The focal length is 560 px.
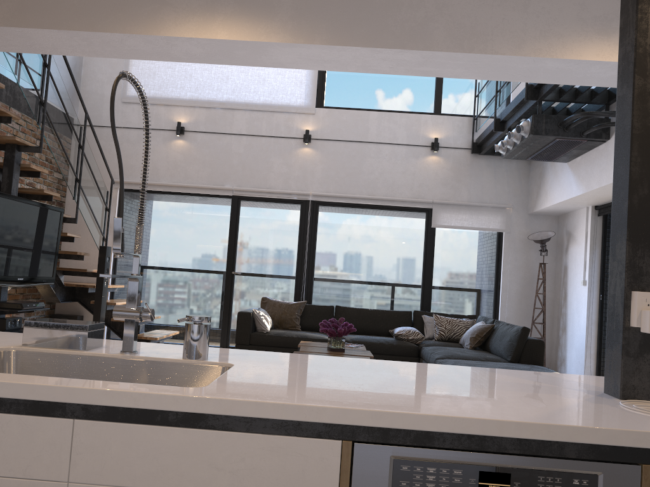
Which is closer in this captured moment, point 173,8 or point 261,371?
point 261,371

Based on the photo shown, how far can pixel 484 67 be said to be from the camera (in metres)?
3.13

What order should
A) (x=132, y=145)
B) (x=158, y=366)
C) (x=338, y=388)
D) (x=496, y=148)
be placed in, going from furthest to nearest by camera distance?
(x=132, y=145) > (x=496, y=148) > (x=158, y=366) > (x=338, y=388)

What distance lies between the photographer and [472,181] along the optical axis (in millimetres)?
7456

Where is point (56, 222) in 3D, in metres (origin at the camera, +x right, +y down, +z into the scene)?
(-2.63, -0.29, 5.52)

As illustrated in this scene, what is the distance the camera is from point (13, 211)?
4.79m

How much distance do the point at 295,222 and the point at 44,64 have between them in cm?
353

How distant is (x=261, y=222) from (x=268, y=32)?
4690 millimetres

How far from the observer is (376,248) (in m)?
7.52

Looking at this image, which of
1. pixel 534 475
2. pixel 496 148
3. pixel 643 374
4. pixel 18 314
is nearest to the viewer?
pixel 534 475

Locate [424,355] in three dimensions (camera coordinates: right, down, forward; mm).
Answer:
(1030, 1071, 5834)

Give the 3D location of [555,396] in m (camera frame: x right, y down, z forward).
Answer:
(0.62, 0.39, 1.51)

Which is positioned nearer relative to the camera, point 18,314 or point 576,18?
point 576,18

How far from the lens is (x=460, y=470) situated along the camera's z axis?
1182 millimetres

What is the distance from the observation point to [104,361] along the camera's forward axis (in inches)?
66.5

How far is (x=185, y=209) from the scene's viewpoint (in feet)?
25.0

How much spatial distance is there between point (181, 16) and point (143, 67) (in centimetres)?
510

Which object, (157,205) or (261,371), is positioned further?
(157,205)

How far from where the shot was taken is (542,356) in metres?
5.14

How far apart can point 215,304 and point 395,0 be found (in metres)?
5.31

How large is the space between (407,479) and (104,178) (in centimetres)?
729

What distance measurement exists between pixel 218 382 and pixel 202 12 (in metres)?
2.33

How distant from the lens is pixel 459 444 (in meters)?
1.18
